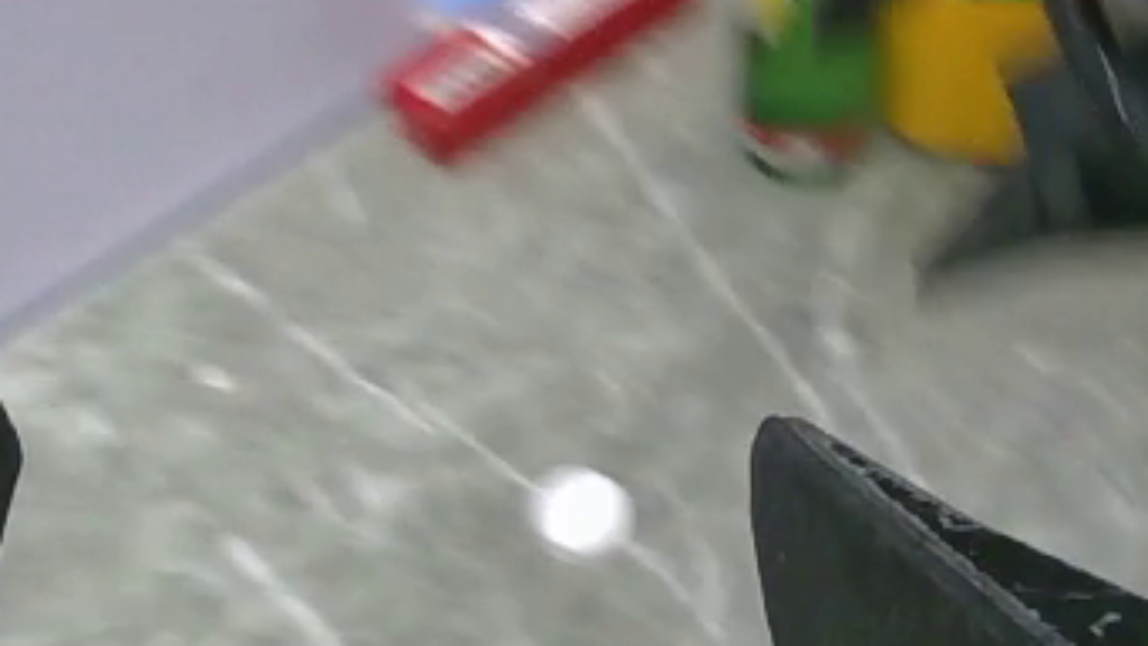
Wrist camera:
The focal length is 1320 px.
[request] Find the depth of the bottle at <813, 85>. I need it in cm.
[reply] 61.3 centimeters.
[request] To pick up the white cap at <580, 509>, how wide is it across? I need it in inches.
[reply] 1.6 inches.
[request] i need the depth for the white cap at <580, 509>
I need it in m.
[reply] 0.562 meters.
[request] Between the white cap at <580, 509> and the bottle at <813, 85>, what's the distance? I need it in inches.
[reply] 8.9 inches.
